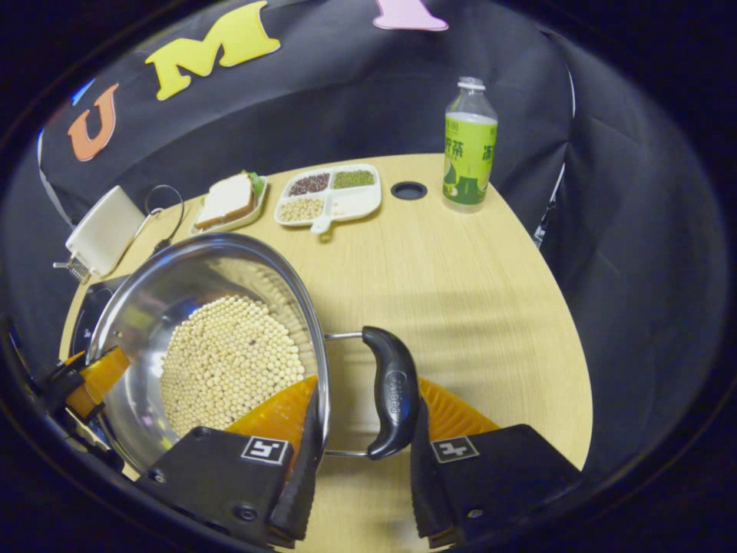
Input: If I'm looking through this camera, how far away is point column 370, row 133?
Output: 20.1 inches
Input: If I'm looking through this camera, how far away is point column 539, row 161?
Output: 21.3 inches
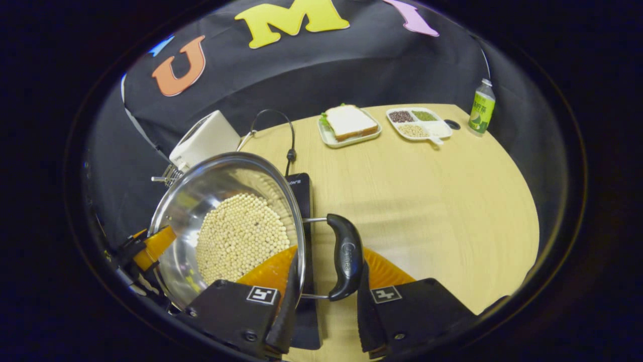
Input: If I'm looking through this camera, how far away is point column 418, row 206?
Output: 9.4 inches
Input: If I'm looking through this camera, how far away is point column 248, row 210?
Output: 8.4 inches
